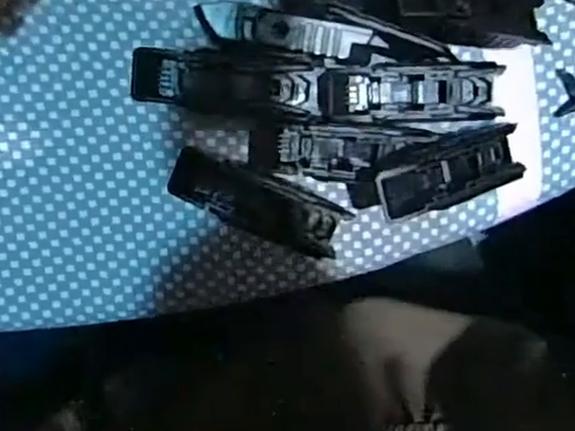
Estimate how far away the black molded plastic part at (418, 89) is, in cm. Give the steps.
Opposite edges: (318, 94), (493, 91)
Physical size ~ 6.4 cm
Size in pixels = sqrt((493 - 318)**2 + (94 - 91)**2) = 175 px
Focal length ~ 680 px
Distance from the camera = focal length * physical size / size in pixels = 680 * 6.4 / 175 = 24.9 cm
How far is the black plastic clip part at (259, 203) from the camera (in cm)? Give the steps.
Opposite edges: (172, 171), (336, 232)
Physical size ~ 6.6 cm
Size in pixels = sqrt((336 - 172)**2 + (232 - 171)**2) = 175 px
Distance from the camera = focal length * physical size / size in pixels = 680 * 6.6 / 175 = 25.6 cm
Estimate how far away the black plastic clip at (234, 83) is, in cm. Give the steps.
Opposite edges: (130, 77), (311, 92)
Physical size ~ 6.6 cm
Size in pixels = sqrt((311 - 130)**2 + (92 - 77)**2) = 182 px
Distance from the camera = focal length * physical size / size in pixels = 680 * 6.6 / 182 = 24.7 cm
